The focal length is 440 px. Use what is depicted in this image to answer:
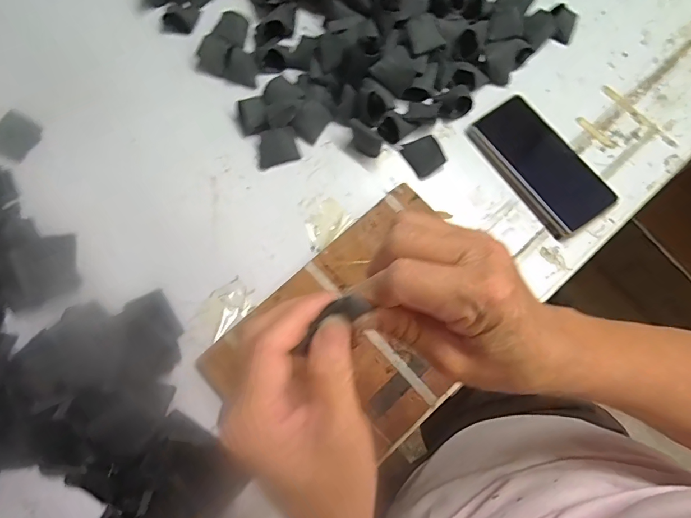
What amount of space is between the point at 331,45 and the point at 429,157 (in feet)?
0.518

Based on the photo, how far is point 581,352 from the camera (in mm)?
216

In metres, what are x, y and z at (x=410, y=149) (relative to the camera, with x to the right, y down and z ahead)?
(0.070, -0.119, 0.474)

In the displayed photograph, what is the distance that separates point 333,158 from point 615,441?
36.8 cm

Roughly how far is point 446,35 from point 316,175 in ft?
0.726

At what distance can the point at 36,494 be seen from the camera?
38.7 cm

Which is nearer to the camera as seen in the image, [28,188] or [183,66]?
[28,188]

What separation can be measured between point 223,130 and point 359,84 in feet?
0.525

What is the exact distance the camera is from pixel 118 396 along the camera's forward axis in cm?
38.1

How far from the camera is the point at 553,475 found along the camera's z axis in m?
0.314

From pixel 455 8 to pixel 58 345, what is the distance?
1.787 ft

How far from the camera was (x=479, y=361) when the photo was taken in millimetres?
196

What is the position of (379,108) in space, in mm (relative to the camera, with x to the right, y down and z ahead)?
(36, -159, 460)

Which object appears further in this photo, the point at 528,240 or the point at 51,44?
the point at 51,44

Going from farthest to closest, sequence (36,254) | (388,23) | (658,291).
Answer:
(658,291)
(388,23)
(36,254)

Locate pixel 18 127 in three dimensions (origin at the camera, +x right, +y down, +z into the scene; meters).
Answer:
(-0.367, -0.148, 0.489)

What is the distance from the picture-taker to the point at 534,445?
1.187 ft

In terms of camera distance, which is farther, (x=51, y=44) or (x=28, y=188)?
(x=51, y=44)

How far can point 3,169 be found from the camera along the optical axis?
0.468 metres

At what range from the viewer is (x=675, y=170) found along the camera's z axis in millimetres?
479

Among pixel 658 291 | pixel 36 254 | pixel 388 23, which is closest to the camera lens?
pixel 36 254

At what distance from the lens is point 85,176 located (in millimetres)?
470

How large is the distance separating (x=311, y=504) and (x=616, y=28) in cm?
62.8
